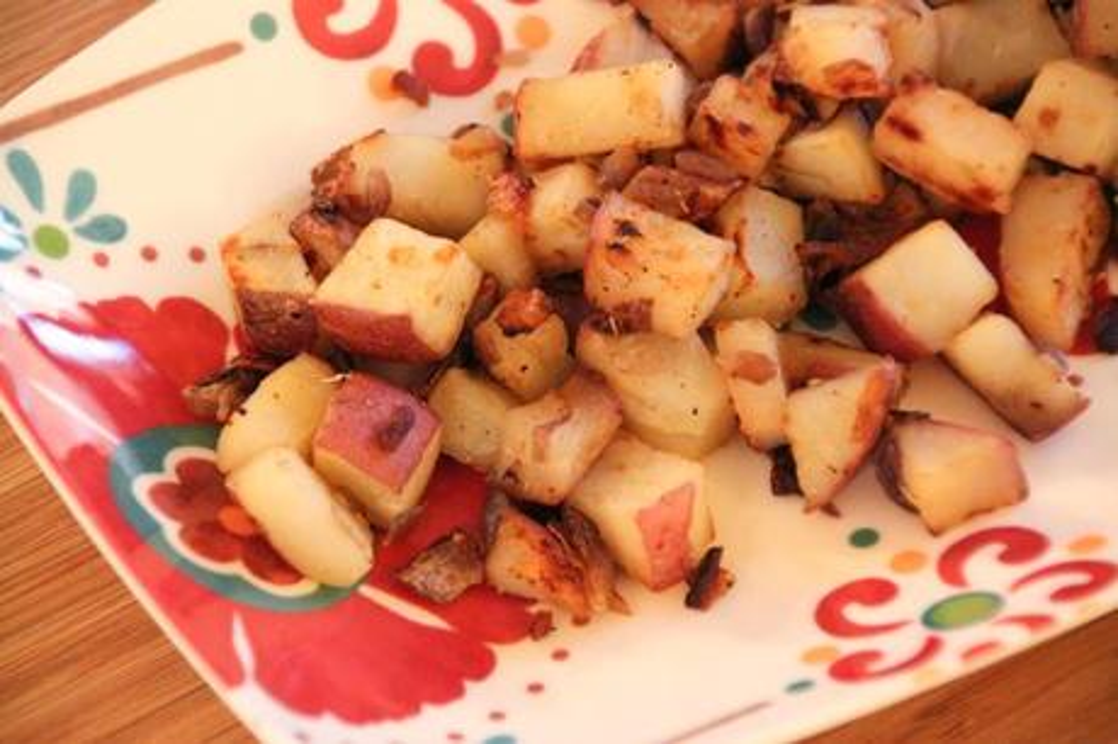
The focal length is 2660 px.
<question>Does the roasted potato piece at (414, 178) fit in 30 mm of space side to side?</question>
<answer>Yep</answer>
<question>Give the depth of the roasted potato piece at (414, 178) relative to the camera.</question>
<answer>Around 0.419 m</answer>
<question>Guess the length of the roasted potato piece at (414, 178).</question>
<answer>Around 0.030 m</answer>
